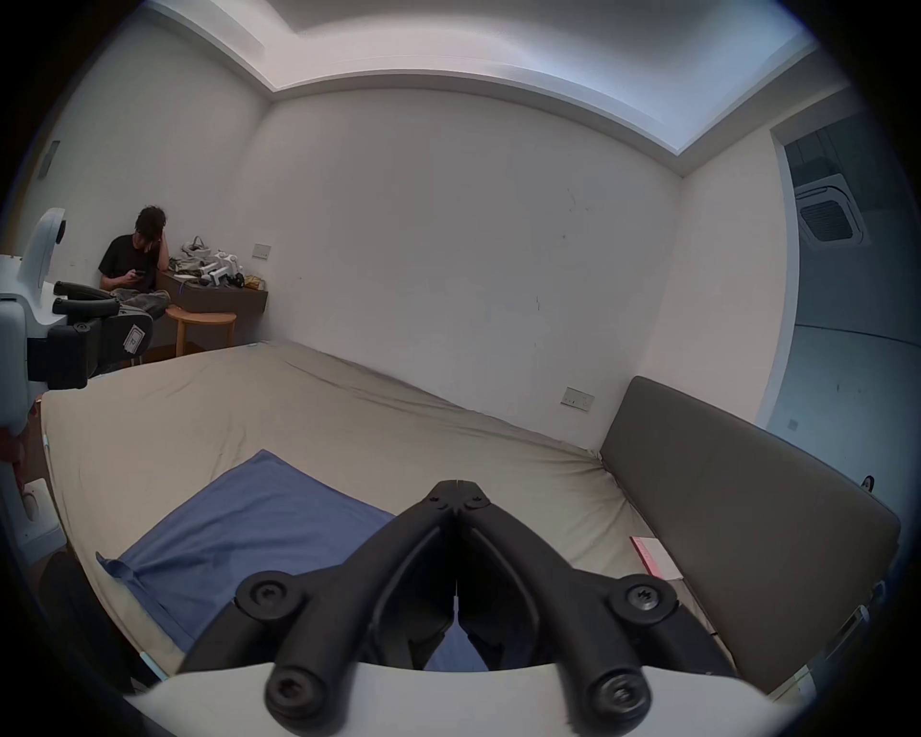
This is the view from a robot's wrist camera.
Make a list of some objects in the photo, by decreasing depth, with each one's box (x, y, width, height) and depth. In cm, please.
- white wall socket: [561, 387, 34, 25]; 138.4 cm
- pink and white book: [630, 536, 53, 44]; 56.8 cm

